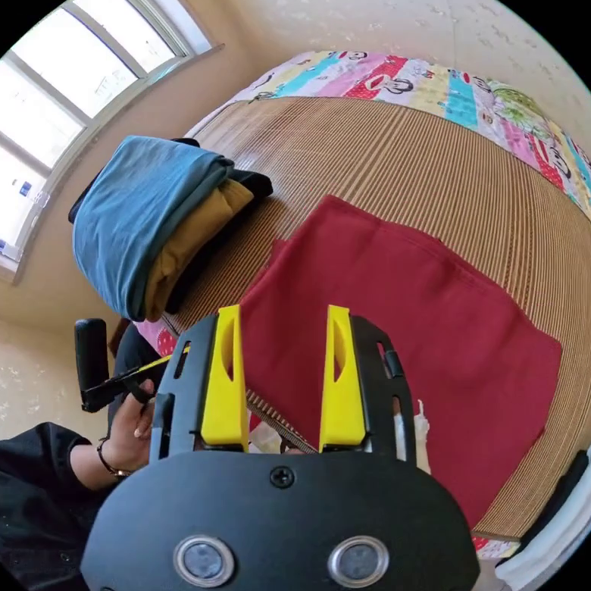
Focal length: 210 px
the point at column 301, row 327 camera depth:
325 mm
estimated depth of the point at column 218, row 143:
650 mm
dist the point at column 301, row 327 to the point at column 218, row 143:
754 mm
